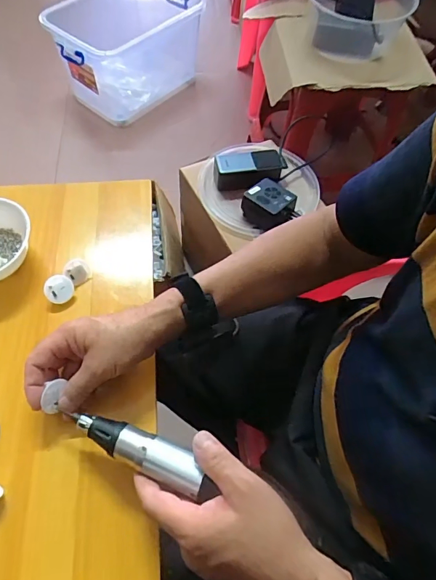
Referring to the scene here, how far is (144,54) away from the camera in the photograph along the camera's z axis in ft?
4.36

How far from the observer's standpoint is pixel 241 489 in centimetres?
31.7

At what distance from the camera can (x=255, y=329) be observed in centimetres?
55.8

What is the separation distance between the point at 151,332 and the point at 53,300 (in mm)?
152

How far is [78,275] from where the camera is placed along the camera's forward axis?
496mm

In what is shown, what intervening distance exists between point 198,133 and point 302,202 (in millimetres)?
708

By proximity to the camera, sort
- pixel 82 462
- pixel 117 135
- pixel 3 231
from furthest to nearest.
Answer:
pixel 117 135 > pixel 3 231 > pixel 82 462

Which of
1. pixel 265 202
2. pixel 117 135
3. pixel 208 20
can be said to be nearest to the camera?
pixel 265 202

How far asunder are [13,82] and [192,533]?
1840mm

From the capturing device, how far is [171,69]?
1499 millimetres

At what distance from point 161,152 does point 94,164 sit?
0.738ft

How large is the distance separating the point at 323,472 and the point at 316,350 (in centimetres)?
14.0

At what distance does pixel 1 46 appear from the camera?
1.55 m

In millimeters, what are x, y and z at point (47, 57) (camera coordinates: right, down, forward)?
(-671, -917, 1545)

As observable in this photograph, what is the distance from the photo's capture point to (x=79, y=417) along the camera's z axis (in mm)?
386

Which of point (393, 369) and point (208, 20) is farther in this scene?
point (208, 20)

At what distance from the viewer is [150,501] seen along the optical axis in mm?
338

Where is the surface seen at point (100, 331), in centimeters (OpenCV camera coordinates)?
(-11.3, 3.9, 39.4)

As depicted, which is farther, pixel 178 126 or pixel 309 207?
pixel 178 126

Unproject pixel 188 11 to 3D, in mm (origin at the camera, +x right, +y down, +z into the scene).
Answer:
(-87, -827, 1169)

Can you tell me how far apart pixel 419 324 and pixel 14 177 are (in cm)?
172.6

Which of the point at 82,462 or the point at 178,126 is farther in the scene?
the point at 178,126

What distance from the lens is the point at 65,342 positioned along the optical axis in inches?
15.51
